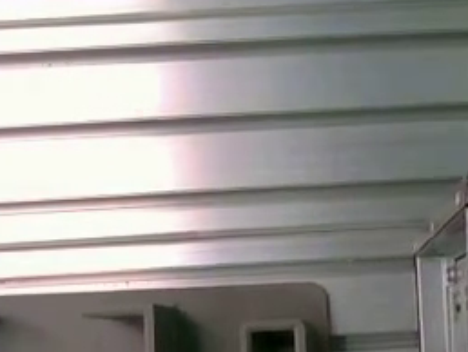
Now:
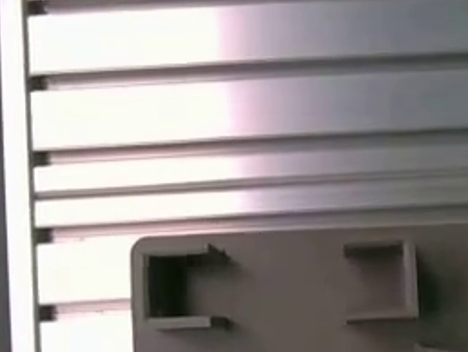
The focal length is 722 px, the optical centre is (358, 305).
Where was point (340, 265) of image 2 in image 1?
[105, 329]
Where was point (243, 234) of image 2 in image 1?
[13, 297]
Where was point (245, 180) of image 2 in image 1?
[19, 242]
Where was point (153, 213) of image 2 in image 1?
out of view
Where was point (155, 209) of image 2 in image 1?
out of view
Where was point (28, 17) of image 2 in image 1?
out of view
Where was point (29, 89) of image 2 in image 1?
out of view
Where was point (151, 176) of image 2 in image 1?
out of view
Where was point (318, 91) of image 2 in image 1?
[91, 155]
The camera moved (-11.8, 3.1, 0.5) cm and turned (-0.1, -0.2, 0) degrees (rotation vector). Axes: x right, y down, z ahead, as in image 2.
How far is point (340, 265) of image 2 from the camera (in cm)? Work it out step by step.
Same point in image 1: (105, 329)
Lens distortion: small
With the camera's turn undone = (105, 329) rotated by (0.1, 0.2, 0) degrees = (108, 328)
Parallax in x = 108 - 340 = -232 px
Pixels from centre = 108 - 358 = -250 px
Depth = (focal length × move right - pixels from centre × move ahead) / parallax = (722 × (-11.8) - (-250) × 0.5) / (-232) = (-8519.6 - (-125)) / (-232) = -8394.6 / (-232) = 36.2 cm
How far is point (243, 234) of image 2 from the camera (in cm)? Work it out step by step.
Same point in image 1: (13, 297)
Lens distortion: small
With the camera's turn undone = (13, 297) rotated by (0.1, 0.2, 0) degrees = (16, 296)
Parallax in x = 16 - 243 = -227 px
Pixels from centre = 16 - 358 = -342 px
Depth = (focal length × move right - pixels from centre × move ahead) / parallax = (722 × (-11.8) - (-342) × 0.5) / (-227) = (-8519.6 - (-171)) / (-227) = -8348.6 / (-227) = 36.8 cm
